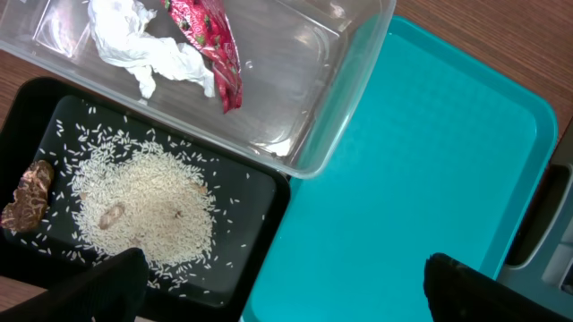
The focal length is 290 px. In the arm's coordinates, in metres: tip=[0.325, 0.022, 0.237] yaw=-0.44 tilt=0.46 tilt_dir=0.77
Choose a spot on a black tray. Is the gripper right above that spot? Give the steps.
Black tray: pixel (260, 197)
Going straight down, the gripper lands at: (251, 184)
Gap right in the picture ≈ 0.011 m
Gap up in the picture ≈ -0.015 m
Picture right, in the arm's axes = (cos(yaw), sin(yaw)) = (cos(-0.44), sin(-0.44)) = (0.905, -0.426)
Picture up, in the arm's axes = (-sin(yaw), cos(yaw)) = (0.426, 0.905)
Move = gap right × picture right + gap up × picture up = 0.011 × (0.905, -0.426) + (-0.015) × (0.426, 0.905) = (0.004, -0.018) m
New position = tip + move = (0.325, 0.022) + (0.004, -0.018) = (0.329, 0.004) m
Distance to move = √(0.004² + (-0.018)²) = 0.018 m
Lined up (within 0.02 m)? 0.018 < 0.02, so yes
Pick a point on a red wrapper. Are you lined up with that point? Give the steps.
Red wrapper: pixel (214, 45)
Going straight down, the gripper lands at: (251, 184)
Gap right in the picture ≈ -0.038 m
Gap up in the picture ≈ 0.142 m
Picture right, in the arm's axes = (cos(yaw), sin(yaw)) = (cos(-0.44), sin(-0.44)) = (0.905, -0.426)
Picture up, in the arm's axes = (-sin(yaw), cos(yaw)) = (0.426, 0.905)
Move = gap right × picture right + gap up × picture up = -0.038 × (0.905, -0.426) + 0.142 × (0.426, 0.905) = (0.026, 0.145) m
New position = tip + move = (0.325, 0.022) + (0.026, 0.145) = (0.351, 0.167) m
Distance to move = √(0.026² + 0.145²) = 0.147 m
Lined up (within 0.02 m)? 0.147 ≥ 0.02, so no
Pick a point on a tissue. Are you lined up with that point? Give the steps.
Tissue: pixel (144, 49)
Going straight down, the gripper lands at: (251, 184)
Gap right in the picture ≈ -0.102 m
Gap up in the picture ≈ 0.133 m
Picture right, in the arm's axes = (cos(yaw), sin(yaw)) = (cos(-0.44), sin(-0.44)) = (0.905, -0.426)
Picture up, in the arm's axes = (-sin(yaw), cos(yaw)) = (0.426, 0.905)
Move = gap right × picture right + gap up × picture up = -0.102 × (0.905, -0.426) + 0.133 × (0.426, 0.905) = (-0.036, 0.164) m
New position = tip + move = (0.325, 0.022) + (-0.036, 0.164) = (0.289, 0.186) m
Distance to move = √((-0.036)² + 0.164²) = 0.168 m
Lined up (within 0.02 m)? 0.168 ≥ 0.02, so no
